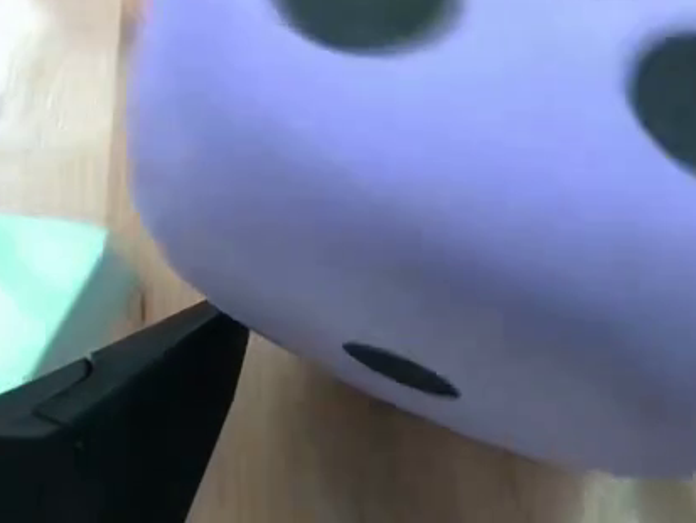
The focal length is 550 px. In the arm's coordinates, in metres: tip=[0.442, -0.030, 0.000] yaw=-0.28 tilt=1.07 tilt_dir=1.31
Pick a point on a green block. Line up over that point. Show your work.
Green block: at (22, 302)
Where the gripper would land: (449, 351)
Error right in the image ≈ -0.088 m
Error up in the image ≈ 0.004 m
Image right, in the arm's axes = (cos(yaw), sin(yaw)) = (cos(-0.28), sin(-0.28)) = (0.961, -0.276)
Image up, in the arm's axes = (-sin(yaw), cos(yaw)) = (0.276, 0.961)
Move = error right × image right + error up × image up = -0.088 × (0.961, -0.276) + 0.004 × (0.276, 0.961) = (-0.083, 0.028) m
Goal = tip + move = (0.442, -0.030) + (-0.083, 0.028) = (0.359, -0.002) m
Distance to move = √((-0.083)² + 0.028²) = 0.088 m
Lined up to begin with (within 0.02 m)? 0.088 ≥ 0.02, so no
